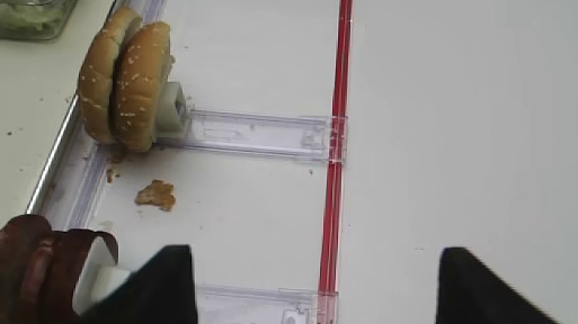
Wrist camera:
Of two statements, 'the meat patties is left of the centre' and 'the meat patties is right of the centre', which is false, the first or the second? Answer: the second
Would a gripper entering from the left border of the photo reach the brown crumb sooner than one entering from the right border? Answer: yes
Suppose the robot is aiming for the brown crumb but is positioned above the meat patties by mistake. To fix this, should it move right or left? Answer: right
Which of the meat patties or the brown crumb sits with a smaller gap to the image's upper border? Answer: the brown crumb
